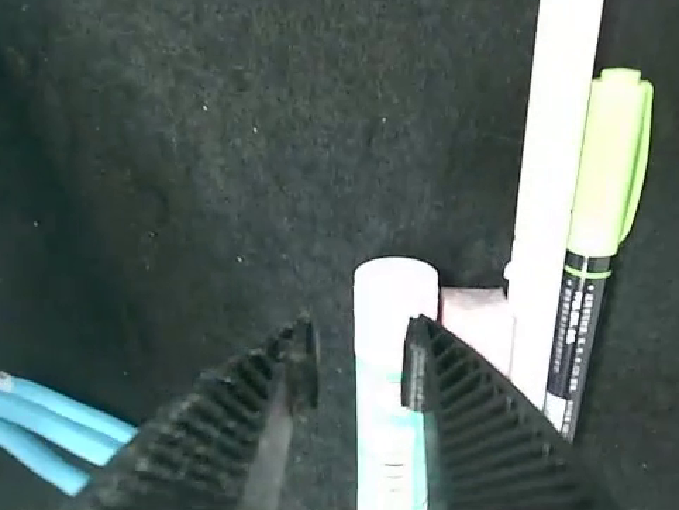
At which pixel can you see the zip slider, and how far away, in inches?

I can't see the zip slider here.

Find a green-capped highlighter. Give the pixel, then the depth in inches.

(607,188), 6 inches

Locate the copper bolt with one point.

I don't see a copper bolt.

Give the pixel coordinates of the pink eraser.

(474,321)

